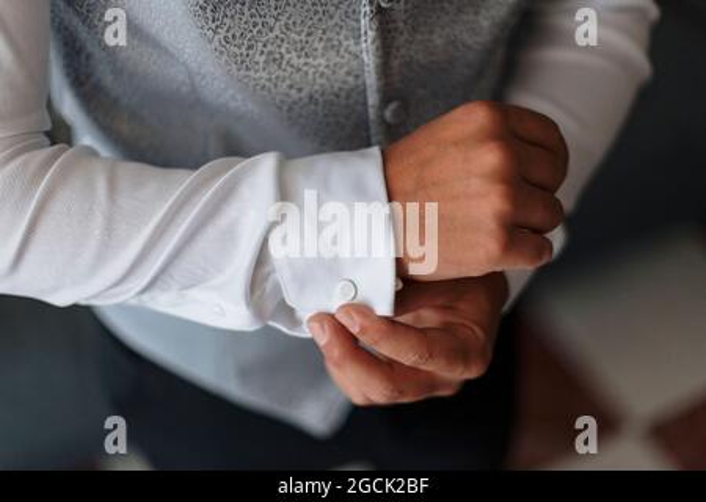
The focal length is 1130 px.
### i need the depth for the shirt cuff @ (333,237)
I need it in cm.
Estimated at 58.1 cm.

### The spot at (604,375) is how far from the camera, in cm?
Around 77.4 cm.

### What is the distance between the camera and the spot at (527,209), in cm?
About 57.0 cm from the camera.

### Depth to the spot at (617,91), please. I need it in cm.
I'd estimate 70.8 cm.

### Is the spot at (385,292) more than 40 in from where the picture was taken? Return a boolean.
False

